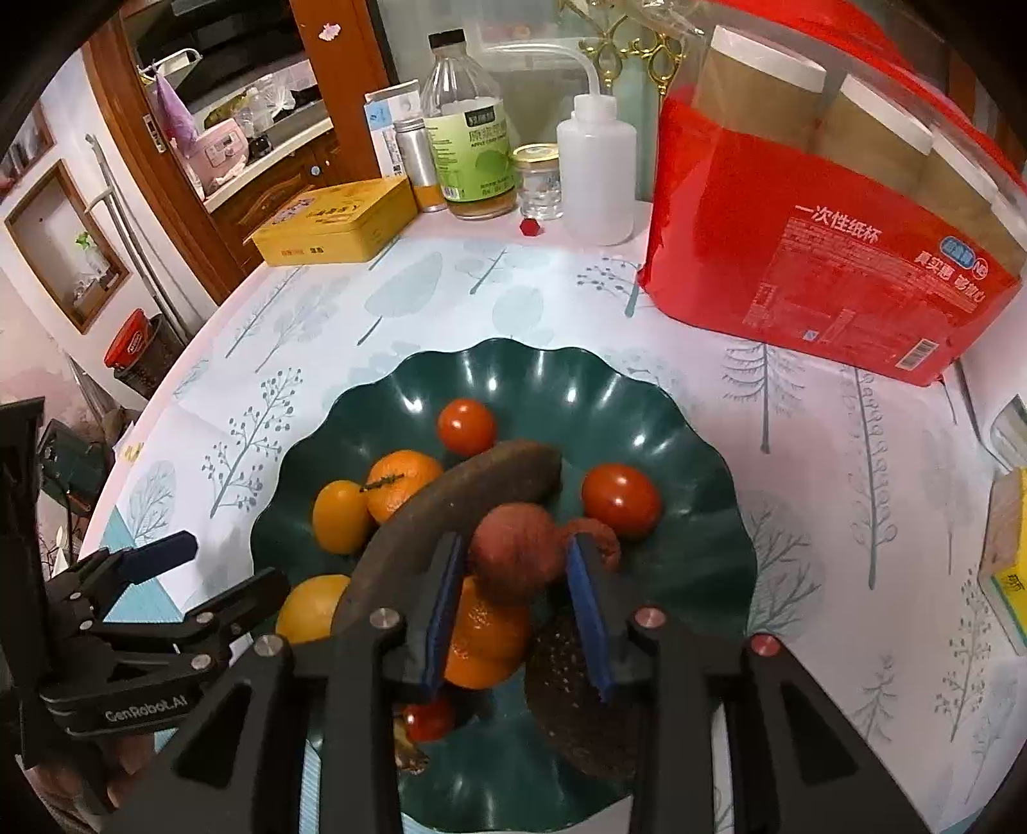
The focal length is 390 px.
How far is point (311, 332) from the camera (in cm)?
28.4
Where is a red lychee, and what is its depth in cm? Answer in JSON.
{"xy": [511, 558], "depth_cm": 11.3}
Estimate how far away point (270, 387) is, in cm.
25.9
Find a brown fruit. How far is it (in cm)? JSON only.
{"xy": [441, 514], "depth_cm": 13.4}
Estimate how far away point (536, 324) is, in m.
0.251
